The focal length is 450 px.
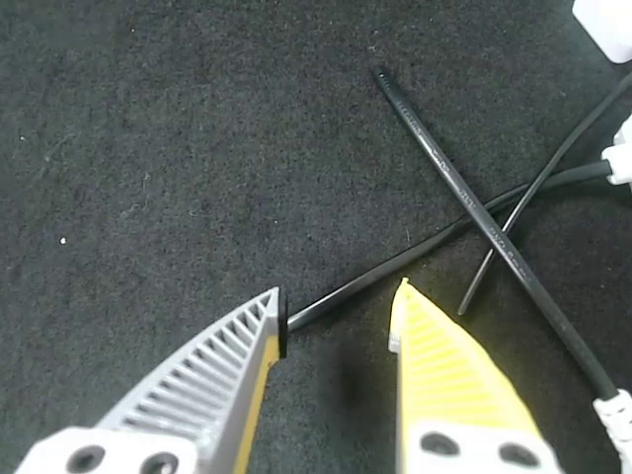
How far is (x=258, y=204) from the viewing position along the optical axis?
0.161m

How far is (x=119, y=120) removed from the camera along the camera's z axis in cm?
17.8

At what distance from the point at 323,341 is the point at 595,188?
0.100 m

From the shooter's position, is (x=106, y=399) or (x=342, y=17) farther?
(x=342, y=17)

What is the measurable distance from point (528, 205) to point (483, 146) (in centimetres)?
2.5

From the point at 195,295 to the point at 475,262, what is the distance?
9.5 centimetres

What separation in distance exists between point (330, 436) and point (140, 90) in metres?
0.146

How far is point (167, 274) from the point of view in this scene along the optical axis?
0.160 m

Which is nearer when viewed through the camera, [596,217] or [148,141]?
[596,217]

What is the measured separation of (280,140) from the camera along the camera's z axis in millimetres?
166

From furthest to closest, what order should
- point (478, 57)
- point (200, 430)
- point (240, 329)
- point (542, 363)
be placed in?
1. point (478, 57)
2. point (542, 363)
3. point (240, 329)
4. point (200, 430)

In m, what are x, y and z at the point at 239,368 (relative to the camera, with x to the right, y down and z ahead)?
(-0.014, 0.029, 0.095)

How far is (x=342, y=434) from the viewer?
0.139 meters

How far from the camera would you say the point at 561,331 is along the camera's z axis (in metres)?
0.134

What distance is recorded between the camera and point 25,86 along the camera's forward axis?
19.0 cm

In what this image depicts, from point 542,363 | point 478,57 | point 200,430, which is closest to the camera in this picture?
point 200,430

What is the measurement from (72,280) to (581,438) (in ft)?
0.569

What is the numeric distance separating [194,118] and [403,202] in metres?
0.086

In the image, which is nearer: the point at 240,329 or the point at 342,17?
the point at 240,329

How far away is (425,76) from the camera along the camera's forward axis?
16.3 cm

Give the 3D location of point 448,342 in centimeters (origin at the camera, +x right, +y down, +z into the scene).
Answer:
(3.4, 2.6, 10.6)

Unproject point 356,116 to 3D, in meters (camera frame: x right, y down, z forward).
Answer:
(0.019, -0.042, 0.163)

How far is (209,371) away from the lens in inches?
3.68
